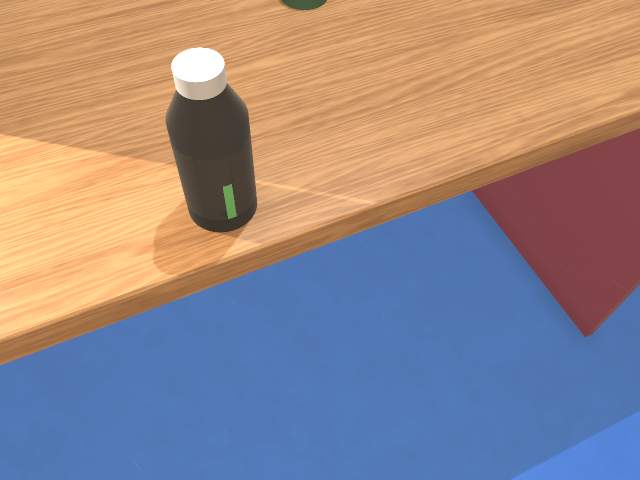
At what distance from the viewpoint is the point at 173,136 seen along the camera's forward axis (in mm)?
356

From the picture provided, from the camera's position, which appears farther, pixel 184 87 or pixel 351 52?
pixel 351 52

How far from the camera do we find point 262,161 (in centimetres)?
46.5

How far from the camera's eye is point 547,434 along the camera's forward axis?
3.392 ft

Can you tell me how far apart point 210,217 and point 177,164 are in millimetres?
47

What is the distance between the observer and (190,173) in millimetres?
376

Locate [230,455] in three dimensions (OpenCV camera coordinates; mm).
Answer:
(-152, 367, 1000)

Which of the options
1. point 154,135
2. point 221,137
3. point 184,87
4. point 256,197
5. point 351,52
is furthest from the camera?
point 351,52

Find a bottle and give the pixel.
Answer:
(211,142)

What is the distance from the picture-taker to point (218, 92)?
0.338 metres

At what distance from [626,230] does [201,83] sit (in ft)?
2.760

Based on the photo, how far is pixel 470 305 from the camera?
3.857 feet

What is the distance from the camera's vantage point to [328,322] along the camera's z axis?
1.146 metres

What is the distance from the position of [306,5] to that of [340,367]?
0.701 metres

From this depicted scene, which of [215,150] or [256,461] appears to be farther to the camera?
[256,461]

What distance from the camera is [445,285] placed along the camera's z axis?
1.200 meters

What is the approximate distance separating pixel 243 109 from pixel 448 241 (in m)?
0.960

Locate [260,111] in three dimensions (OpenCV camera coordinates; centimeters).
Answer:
(-5.0, -10.9, 49.7)
